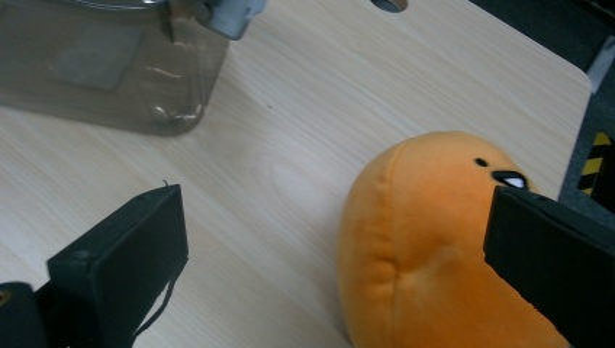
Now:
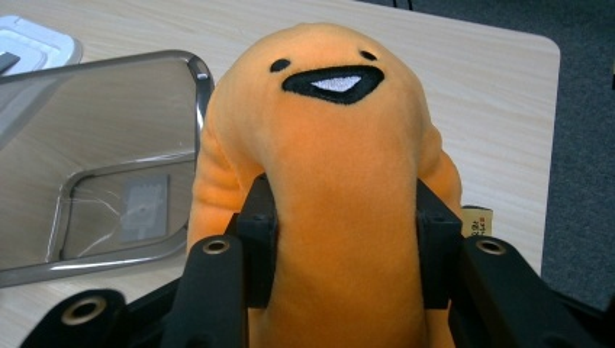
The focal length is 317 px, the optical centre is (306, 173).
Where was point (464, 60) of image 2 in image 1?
[502, 58]
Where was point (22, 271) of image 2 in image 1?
out of view
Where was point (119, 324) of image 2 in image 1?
on the gripper
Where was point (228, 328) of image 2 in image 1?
on the gripper
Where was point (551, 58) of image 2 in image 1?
[583, 89]
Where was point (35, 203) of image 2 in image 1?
out of view
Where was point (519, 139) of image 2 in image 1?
[538, 147]
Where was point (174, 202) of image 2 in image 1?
[139, 61]
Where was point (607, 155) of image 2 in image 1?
hidden
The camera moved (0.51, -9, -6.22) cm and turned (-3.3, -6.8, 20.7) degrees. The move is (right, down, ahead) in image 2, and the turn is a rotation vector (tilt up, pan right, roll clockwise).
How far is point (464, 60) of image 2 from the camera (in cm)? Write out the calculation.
In image 1: (502, 58)
Lens distortion: small
Without the rotation = (502, 58) rotated by (3.3, 6.8, -20.7) degrees = (500, -49)
Shift in y = -49 - 60 = -109 px
Pixels from centre = -49 - 173 = -222 px
Depth = (focal length × move down - pixels from centre × move ahead) / shift = (317 × (-9) - (-222) × (-6.22)) / (-109) = (-2853 - 1380.84) / (-109) = -4233.84 / (-109) = 38.8 cm
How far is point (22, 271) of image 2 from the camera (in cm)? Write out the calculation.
In image 1: out of view, so can't triangulate
Depth by eye ≈ 30.0 cm
